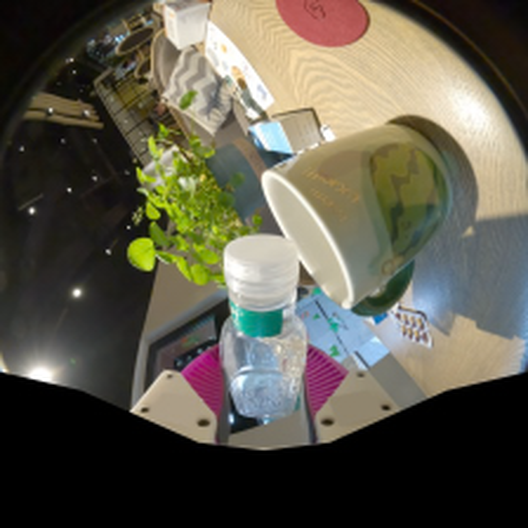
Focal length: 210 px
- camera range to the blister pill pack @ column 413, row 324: 0.20 m
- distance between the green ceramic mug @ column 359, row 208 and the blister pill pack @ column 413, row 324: 0.23 m
